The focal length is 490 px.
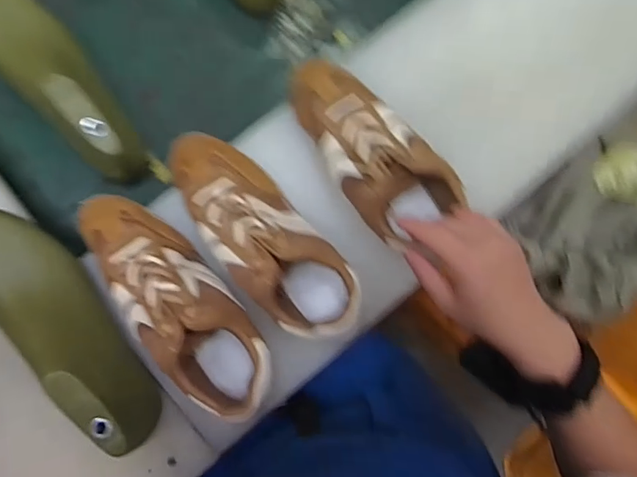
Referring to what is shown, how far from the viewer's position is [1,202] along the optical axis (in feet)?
1.640

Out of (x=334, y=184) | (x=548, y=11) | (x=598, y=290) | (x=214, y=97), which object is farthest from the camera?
(x=598, y=290)

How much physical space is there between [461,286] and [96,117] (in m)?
0.368

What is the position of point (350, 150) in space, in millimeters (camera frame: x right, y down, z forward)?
(31, -87, 483)

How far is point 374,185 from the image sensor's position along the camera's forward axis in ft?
1.503

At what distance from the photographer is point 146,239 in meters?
0.449

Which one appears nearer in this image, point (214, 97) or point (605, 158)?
point (214, 97)

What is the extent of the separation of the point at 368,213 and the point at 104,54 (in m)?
0.387

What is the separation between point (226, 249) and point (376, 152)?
0.175m

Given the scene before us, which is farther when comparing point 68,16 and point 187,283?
point 68,16

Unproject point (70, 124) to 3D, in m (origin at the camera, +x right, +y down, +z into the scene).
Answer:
(-0.238, -0.109, 0.455)

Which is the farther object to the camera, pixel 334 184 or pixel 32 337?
pixel 334 184

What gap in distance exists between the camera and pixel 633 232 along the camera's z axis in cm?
82.2

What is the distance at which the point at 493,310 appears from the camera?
356mm

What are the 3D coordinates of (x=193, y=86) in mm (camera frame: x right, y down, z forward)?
(-150, -184, 580)

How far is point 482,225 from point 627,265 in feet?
1.841

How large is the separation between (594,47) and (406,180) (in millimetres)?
344

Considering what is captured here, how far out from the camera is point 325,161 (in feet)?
1.641

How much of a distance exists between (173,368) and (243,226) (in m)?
0.140

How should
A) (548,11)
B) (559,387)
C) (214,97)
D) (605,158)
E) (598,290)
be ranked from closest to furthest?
(559,387) < (214,97) < (548,11) < (598,290) < (605,158)

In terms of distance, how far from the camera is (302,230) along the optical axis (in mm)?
493

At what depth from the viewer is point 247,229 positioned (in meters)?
0.448

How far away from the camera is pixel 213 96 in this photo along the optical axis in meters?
0.577
